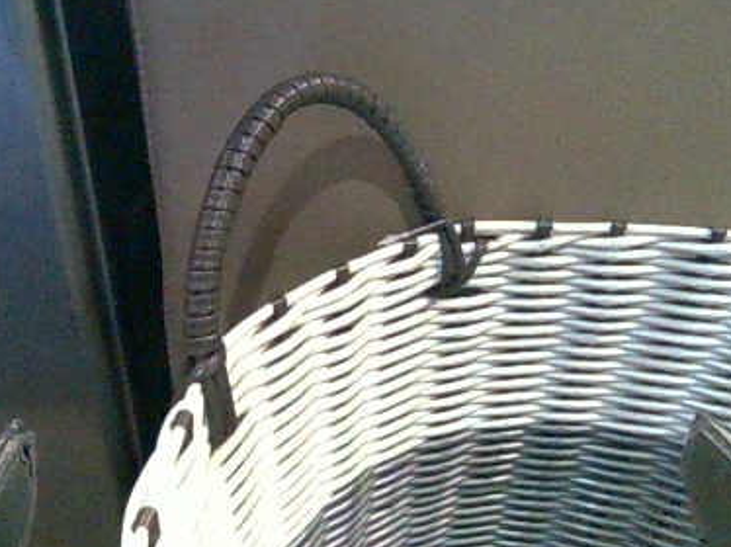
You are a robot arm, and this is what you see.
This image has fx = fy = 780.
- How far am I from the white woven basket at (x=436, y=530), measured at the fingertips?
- roughly 37.1 centimetres
